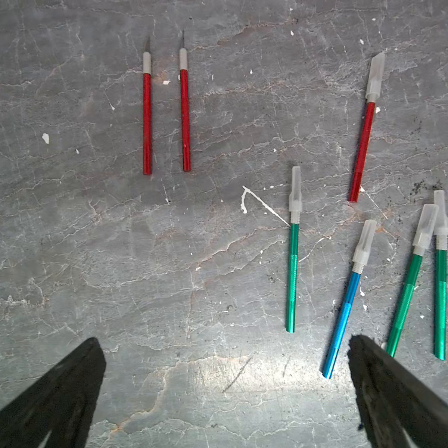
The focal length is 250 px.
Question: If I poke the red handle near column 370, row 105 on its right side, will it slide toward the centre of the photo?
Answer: yes

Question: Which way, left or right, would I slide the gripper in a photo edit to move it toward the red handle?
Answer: right

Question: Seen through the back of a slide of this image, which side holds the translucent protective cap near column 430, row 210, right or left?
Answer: left

